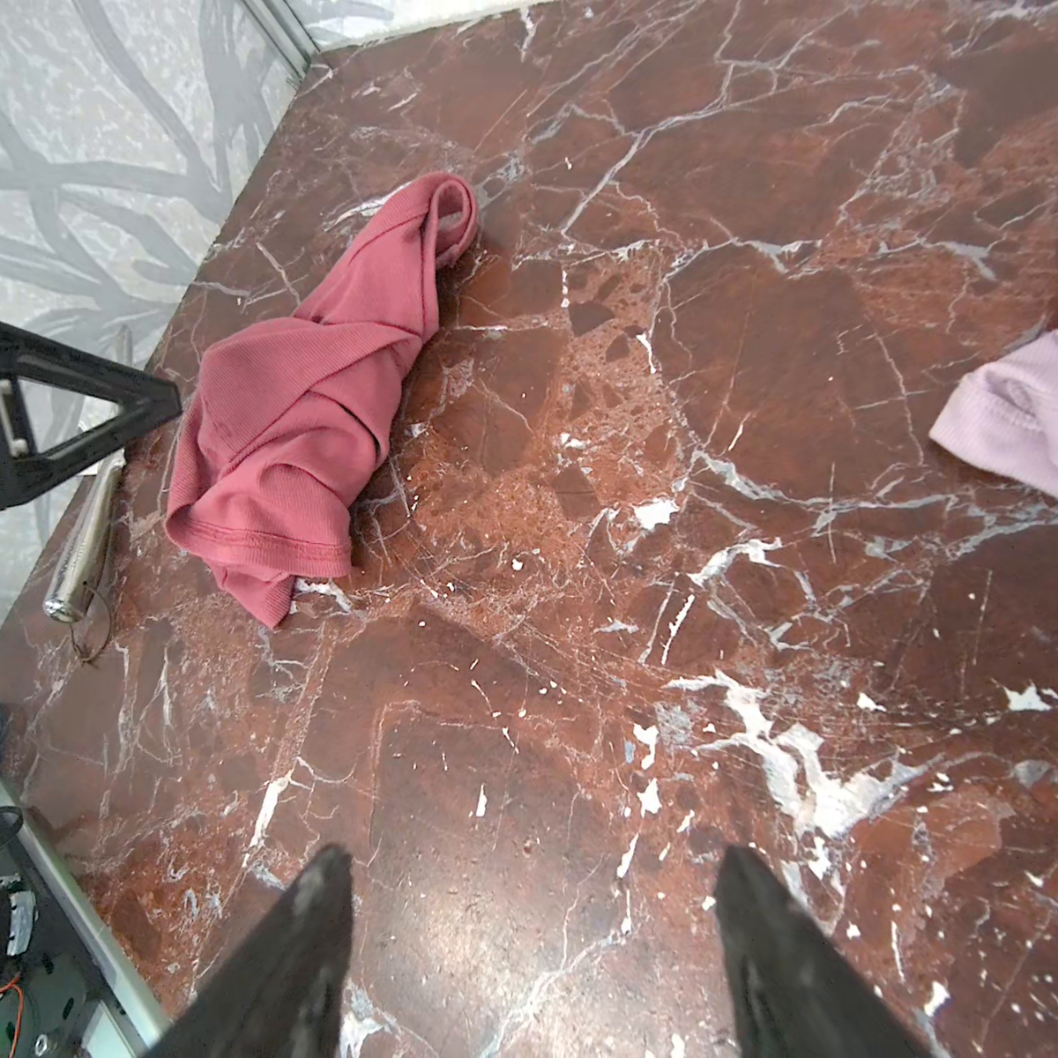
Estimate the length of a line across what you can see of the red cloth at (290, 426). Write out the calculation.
Actual size ≈ 24.2 cm
Endpoints: (229, 593), (364, 228)
Size in pixels = √((364 − 229)² + (593 − 228)²) = 389 px
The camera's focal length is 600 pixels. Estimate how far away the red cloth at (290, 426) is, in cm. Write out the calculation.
Depth = focal length × actual size / size in pixels = 600 × 24.2 / 389 = 37.3 cm
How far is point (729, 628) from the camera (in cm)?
26.5
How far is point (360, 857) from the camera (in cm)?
30.8
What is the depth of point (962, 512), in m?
0.240
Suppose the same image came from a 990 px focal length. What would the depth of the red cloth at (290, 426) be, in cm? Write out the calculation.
Depth = focal length × actual size / size in pixels = 990 × 24.2 / 389 = 61.6 cm
